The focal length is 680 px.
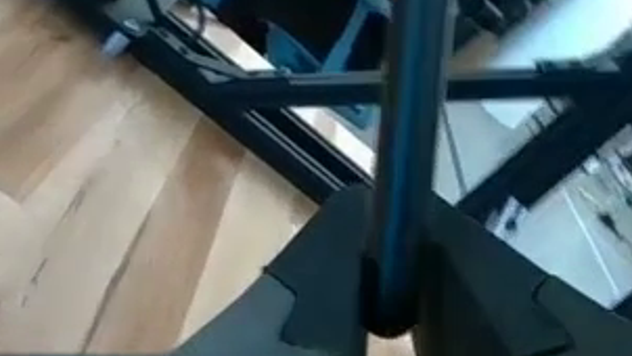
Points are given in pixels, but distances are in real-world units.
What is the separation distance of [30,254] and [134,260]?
0.060m

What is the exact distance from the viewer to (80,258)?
0.341m

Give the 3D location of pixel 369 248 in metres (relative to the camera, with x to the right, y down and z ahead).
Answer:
(0.007, 0.009, 0.089)

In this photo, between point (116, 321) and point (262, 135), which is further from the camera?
point (262, 135)

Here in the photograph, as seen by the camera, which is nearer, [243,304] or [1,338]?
[243,304]

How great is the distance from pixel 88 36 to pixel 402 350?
319 millimetres

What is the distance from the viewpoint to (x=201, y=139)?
19.64 inches

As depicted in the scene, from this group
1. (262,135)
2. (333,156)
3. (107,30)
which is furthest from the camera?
(333,156)

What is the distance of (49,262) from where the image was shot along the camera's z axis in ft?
1.068

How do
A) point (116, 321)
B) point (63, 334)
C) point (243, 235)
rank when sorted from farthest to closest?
point (243, 235) > point (116, 321) > point (63, 334)

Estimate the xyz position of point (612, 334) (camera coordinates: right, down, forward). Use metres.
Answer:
(0.028, 0.014, 0.064)

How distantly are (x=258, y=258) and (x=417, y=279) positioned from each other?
0.363 m

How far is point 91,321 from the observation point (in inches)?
12.63

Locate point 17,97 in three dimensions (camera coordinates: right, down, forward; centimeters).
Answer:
(-16.9, -4.6, 38.5)

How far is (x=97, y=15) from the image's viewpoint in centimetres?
48.3

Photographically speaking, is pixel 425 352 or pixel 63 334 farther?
pixel 63 334

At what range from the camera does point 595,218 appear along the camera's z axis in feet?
14.655

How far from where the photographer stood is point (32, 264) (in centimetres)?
31.8

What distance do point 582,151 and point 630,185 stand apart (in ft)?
14.584

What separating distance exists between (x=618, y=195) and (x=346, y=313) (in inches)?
194.29

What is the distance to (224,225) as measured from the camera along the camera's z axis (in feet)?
1.473

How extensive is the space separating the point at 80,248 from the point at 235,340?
305mm

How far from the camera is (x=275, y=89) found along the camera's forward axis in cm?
52.1
